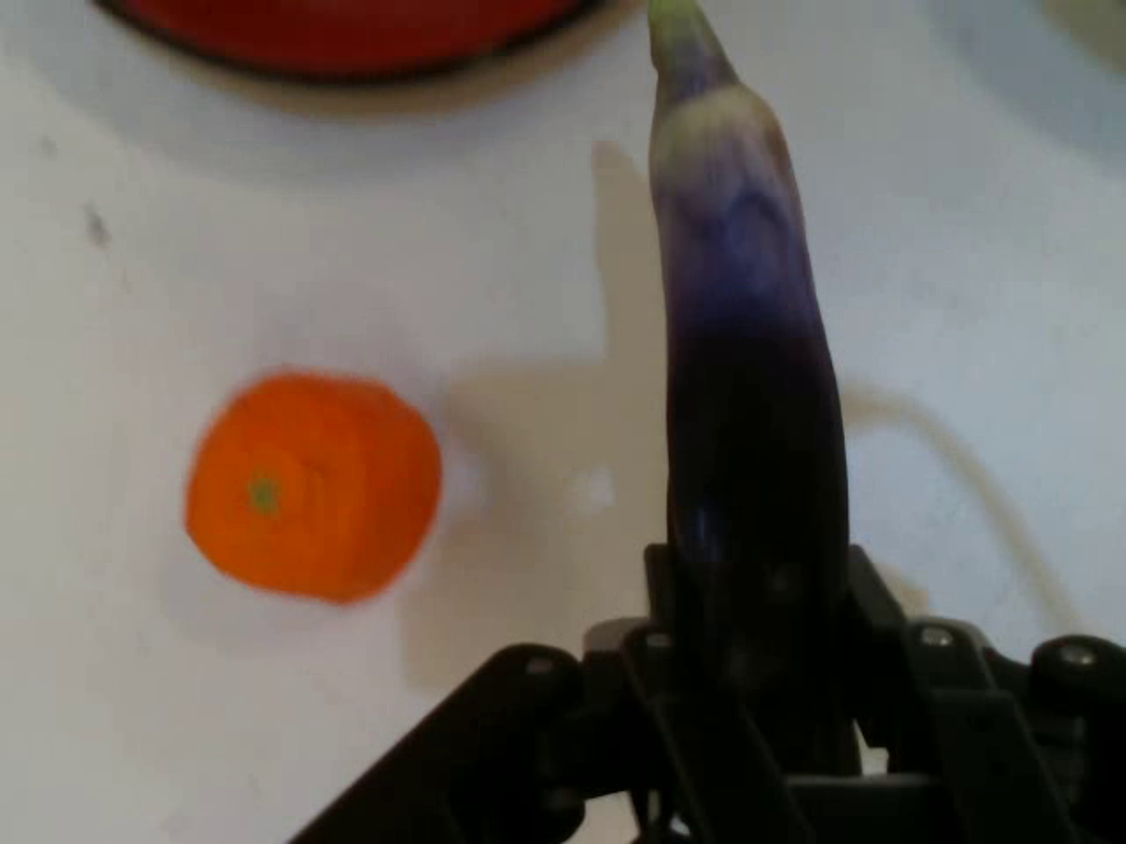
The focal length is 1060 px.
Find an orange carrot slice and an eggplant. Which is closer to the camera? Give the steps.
Orange carrot slice: at (317, 484), depth ≈ 26.3 cm
Eggplant: at (746, 440), depth ≈ 15.1 cm
Depths: 15.1 < 26.3
Closer to the camera: eggplant
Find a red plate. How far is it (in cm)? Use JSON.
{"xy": [352, 34], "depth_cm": 29.4}
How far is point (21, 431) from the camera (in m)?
0.330
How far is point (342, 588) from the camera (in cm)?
27.5
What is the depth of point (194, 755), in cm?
32.1
